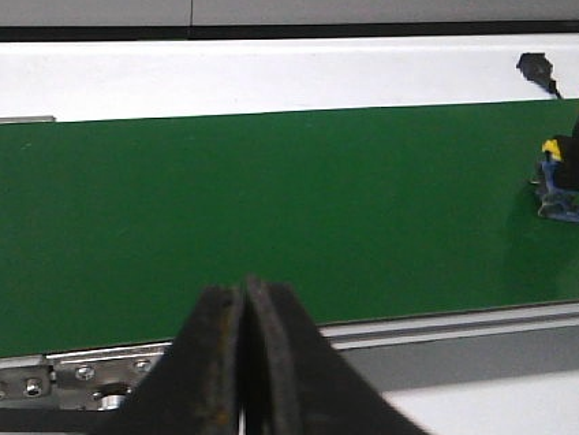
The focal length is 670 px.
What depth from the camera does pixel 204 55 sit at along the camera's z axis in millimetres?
555

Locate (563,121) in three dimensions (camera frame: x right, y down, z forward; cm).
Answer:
(17.2, -6.1, 43.7)

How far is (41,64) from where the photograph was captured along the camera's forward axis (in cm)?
51.6

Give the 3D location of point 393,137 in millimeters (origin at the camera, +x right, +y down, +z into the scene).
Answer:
(63, -48, 407)

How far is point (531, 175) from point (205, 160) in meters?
0.188

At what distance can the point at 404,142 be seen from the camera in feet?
1.327

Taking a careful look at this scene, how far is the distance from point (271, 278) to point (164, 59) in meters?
0.286

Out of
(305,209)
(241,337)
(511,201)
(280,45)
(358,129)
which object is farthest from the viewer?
(280,45)

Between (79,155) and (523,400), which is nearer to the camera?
(79,155)

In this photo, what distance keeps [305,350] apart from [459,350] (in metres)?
0.328

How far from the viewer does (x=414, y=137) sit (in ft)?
1.343

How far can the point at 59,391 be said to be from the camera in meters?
0.294

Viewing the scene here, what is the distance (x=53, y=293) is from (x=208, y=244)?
77mm

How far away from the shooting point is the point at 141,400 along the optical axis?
7.9cm

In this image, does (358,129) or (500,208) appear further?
(358,129)

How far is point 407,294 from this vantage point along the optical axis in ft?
1.083

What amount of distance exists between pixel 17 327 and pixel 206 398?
0.237 m

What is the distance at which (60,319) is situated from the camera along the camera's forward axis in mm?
294

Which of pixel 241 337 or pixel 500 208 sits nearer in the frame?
pixel 241 337

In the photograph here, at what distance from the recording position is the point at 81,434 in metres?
0.285

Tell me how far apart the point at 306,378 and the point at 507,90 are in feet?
1.759

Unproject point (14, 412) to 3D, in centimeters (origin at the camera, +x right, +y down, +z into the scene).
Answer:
(-11.4, 8.1, 27.8)

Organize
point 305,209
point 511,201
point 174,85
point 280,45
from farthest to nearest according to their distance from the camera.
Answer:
point 280,45
point 174,85
point 511,201
point 305,209
